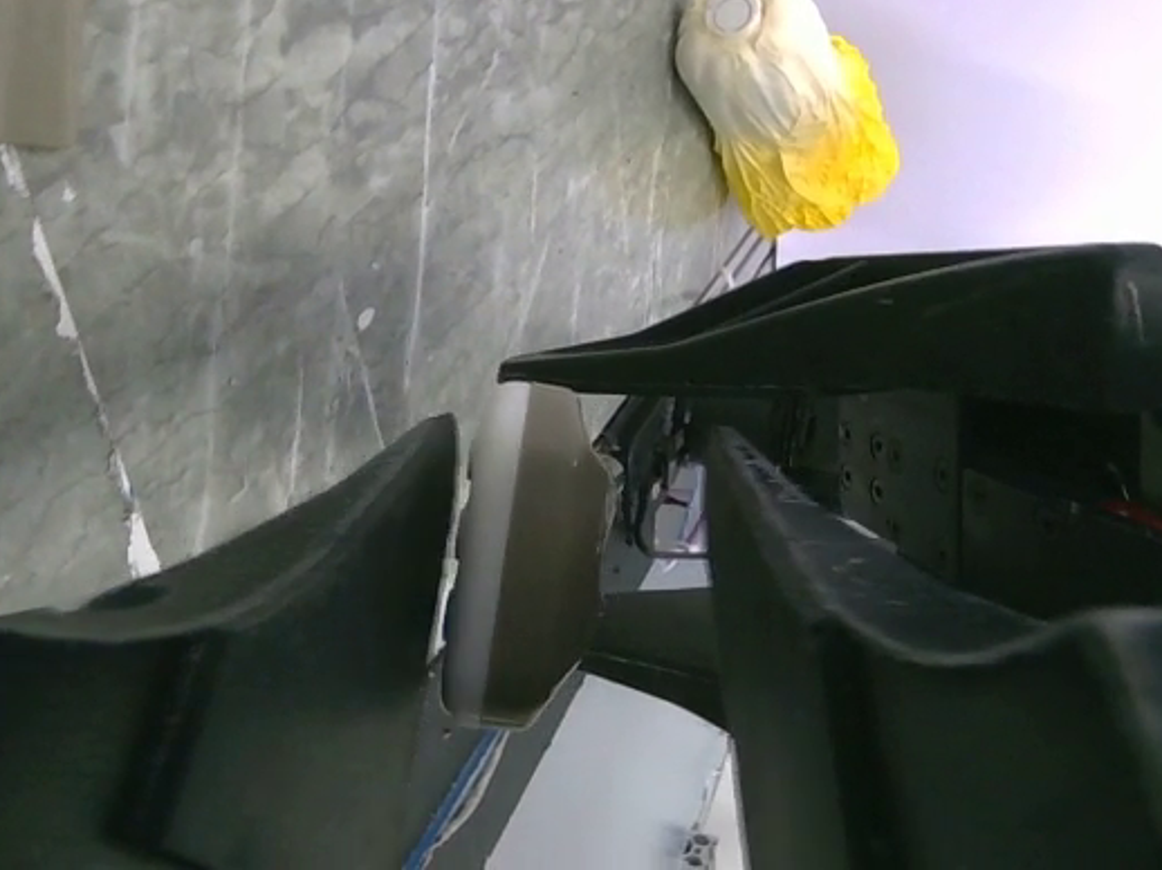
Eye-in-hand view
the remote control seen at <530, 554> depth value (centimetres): 12.5
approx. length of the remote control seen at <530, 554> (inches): 1.9
